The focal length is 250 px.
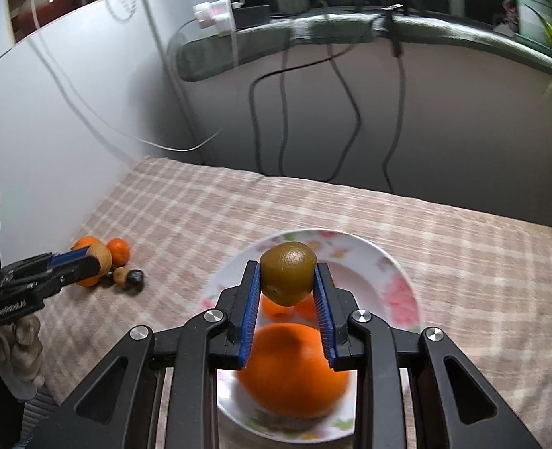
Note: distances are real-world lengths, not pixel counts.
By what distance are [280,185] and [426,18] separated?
338mm

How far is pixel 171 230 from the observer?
31.9 cm

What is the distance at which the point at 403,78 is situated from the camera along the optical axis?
0.877 ft

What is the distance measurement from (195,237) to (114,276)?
0.122m

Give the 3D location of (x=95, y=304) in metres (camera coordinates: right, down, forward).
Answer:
(-0.244, 0.113, 0.255)

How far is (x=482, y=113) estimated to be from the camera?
0.230 metres

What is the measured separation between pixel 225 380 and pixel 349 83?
398 millimetres

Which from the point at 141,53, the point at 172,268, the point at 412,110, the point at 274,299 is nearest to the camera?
the point at 274,299

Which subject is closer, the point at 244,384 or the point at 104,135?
the point at 244,384

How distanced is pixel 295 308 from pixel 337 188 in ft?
0.561

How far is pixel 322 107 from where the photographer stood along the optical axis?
0.372m

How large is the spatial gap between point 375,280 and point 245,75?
15.72 inches

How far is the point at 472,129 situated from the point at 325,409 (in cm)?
38.9

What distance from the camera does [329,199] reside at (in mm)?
293

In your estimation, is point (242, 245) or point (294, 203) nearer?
point (242, 245)

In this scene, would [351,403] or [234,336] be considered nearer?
[234,336]

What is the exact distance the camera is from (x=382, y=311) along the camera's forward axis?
0.570 ft

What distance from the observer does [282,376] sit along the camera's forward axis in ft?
0.391

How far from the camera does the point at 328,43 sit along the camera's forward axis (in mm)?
275

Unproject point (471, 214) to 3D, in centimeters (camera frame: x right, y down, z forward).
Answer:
(23.2, -0.7, 22.4)

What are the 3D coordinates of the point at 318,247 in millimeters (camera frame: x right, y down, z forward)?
(39, 21, 220)

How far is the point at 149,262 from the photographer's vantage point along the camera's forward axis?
0.289m

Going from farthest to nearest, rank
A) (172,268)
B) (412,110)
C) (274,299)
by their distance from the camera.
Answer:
1. (412,110)
2. (172,268)
3. (274,299)
